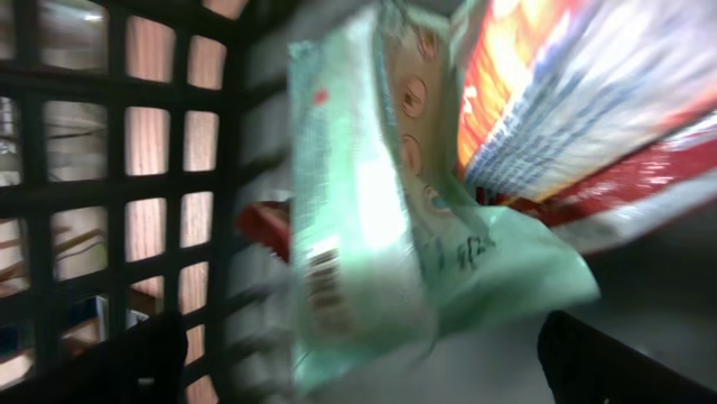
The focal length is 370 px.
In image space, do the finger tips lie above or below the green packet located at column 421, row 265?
below

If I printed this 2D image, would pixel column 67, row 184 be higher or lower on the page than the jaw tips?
higher

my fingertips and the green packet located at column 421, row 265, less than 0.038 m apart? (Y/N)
Y

